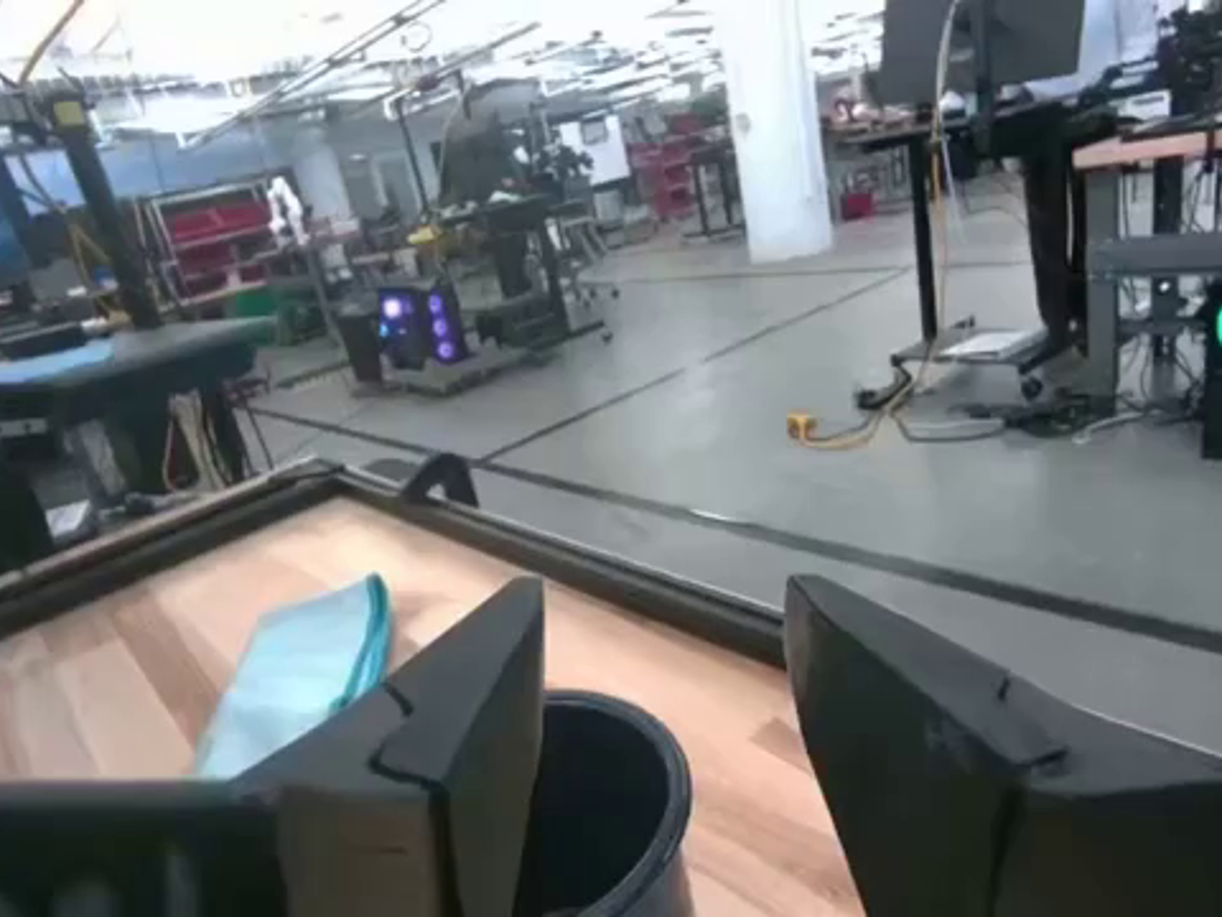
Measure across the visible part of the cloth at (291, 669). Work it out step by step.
Real size ≈ 12.0 cm
Edges: (206, 727), (389, 605)
Size in pixels = √((389 − 206)² + (727 − 605)²) = 220 px
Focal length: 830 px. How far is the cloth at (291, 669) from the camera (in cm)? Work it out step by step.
Depth = focal length × real size ÷ size in pixels = 830 × 12.0 ÷ 220 = 45.3 cm
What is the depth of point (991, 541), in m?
2.189
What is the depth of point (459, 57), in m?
5.503
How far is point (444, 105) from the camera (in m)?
5.538
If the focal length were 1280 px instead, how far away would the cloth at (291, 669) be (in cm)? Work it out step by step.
Depth = focal length × real size ÷ size in pixels = 1280 × 12.0 ÷ 220 = 69.8 cm
